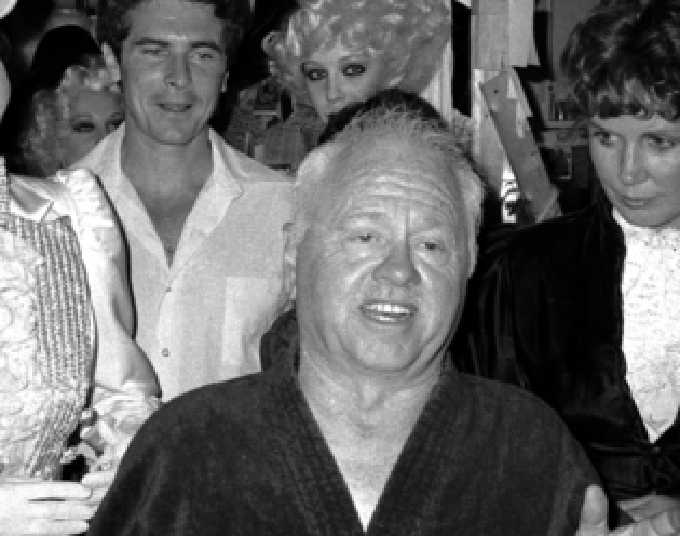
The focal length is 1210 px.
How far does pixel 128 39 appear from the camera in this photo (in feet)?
10.2

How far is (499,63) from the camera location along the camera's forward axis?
4099mm

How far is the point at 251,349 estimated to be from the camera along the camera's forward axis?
3.04 m

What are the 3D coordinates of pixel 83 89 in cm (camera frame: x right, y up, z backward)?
(-88, 61, -414)

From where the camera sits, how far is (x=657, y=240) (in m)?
2.38

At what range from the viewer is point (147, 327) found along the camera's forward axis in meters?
3.06

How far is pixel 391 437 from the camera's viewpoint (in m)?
1.84

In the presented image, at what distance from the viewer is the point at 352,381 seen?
72.3 inches

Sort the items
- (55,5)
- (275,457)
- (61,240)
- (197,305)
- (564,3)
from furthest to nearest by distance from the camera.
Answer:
1. (564,3)
2. (55,5)
3. (197,305)
4. (61,240)
5. (275,457)

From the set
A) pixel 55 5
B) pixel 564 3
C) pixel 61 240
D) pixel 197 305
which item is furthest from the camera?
pixel 564 3

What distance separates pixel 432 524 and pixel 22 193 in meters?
0.96

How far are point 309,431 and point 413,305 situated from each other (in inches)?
9.5

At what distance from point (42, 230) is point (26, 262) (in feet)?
0.29

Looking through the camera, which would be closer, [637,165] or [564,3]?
[637,165]

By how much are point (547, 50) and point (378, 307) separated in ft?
24.4

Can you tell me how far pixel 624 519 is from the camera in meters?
2.10

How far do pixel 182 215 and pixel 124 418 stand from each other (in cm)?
116

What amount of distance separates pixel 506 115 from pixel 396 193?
2239mm

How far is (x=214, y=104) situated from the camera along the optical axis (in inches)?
126

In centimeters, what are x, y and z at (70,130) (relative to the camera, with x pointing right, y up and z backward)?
(-92, 47, -411)

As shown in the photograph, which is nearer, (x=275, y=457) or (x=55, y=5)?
(x=275, y=457)

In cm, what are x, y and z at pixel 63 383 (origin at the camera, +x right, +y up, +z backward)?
(-47, -20, -204)

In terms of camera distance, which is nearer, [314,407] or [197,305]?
[314,407]
